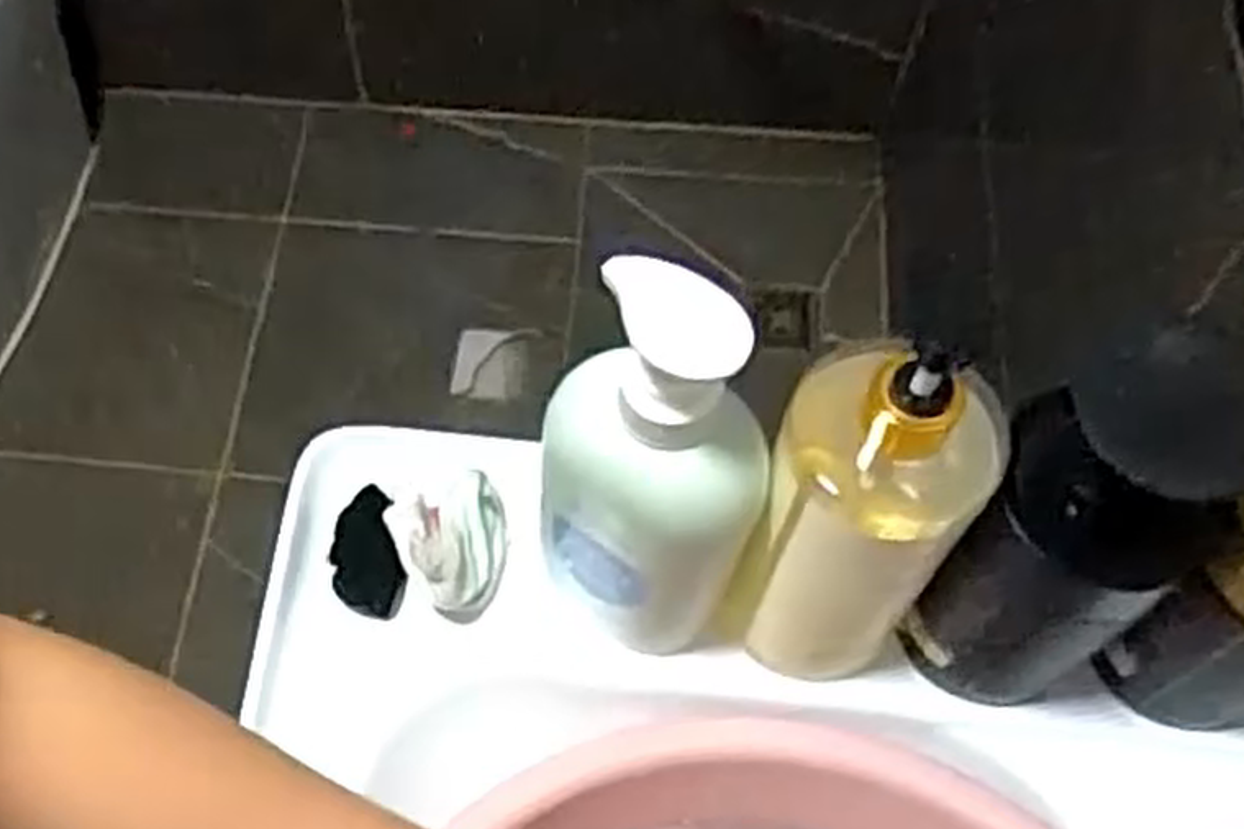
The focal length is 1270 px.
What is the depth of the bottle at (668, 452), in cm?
49.7
